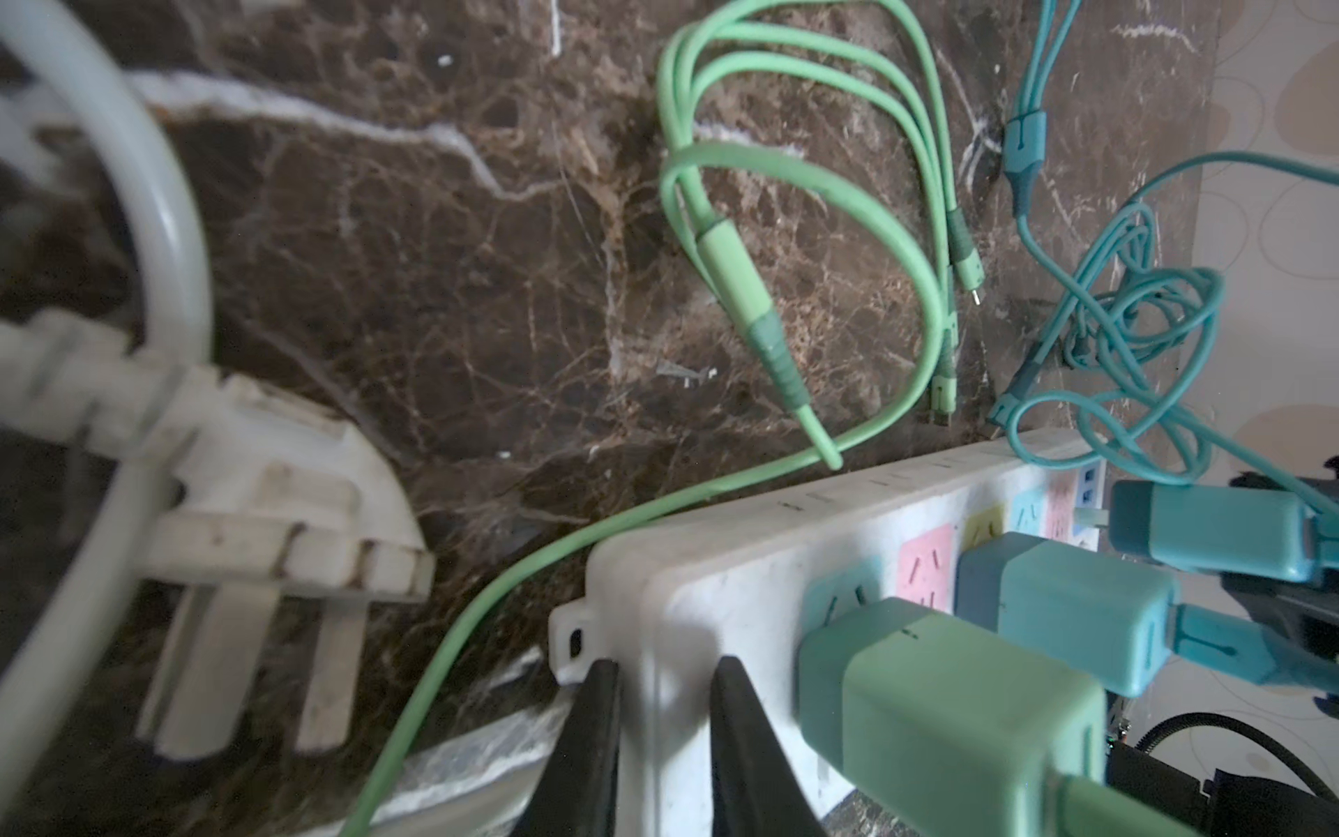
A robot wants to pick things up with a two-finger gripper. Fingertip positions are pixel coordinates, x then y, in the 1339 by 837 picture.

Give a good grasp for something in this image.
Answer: [[708, 393], [824, 243]]

